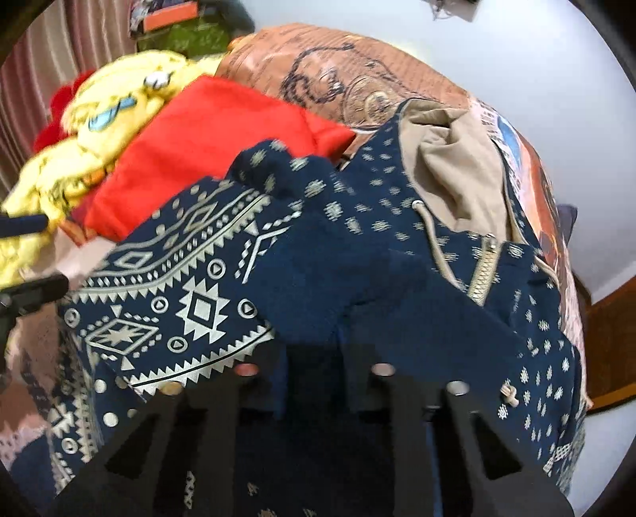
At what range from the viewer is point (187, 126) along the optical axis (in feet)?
0.708

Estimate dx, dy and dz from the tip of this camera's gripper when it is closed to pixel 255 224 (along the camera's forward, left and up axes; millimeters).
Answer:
(21, 36, 62)

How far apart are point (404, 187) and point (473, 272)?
98mm

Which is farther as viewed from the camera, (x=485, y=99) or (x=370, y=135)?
(x=485, y=99)

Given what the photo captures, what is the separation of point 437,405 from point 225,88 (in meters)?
0.347

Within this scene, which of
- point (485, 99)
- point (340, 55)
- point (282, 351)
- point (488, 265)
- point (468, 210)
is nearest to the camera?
point (282, 351)

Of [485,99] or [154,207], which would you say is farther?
[485,99]

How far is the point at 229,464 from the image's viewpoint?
1.57 inches

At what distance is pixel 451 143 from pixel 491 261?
15.5 centimetres

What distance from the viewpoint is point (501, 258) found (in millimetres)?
140

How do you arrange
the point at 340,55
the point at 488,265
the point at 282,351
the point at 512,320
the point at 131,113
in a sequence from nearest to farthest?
1. the point at 282,351
2. the point at 512,320
3. the point at 488,265
4. the point at 131,113
5. the point at 340,55

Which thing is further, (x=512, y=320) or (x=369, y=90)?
(x=369, y=90)

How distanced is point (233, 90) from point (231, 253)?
23.1 cm

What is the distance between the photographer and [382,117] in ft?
1.074

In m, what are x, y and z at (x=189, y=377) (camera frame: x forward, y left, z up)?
(0.106, 0.063, -0.059)

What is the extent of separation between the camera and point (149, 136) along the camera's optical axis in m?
0.210

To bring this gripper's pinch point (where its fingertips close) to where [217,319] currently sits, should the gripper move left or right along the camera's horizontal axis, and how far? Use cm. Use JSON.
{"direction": "left", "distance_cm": 5.3}

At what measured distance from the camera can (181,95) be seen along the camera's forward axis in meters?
0.230

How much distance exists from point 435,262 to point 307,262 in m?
0.089

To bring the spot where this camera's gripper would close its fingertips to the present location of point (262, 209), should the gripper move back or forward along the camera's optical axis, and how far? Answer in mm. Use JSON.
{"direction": "forward", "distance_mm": 25}

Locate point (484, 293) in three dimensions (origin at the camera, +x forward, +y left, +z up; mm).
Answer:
(137, -120, -20)

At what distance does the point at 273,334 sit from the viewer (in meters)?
0.124

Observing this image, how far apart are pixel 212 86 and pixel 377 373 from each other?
13.31 inches

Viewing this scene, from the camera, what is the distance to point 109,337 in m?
0.100

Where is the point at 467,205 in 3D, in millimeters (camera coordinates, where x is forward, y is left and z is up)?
(175, -134, 50)

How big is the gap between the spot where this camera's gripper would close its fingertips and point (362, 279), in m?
0.039

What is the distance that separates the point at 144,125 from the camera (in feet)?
0.744
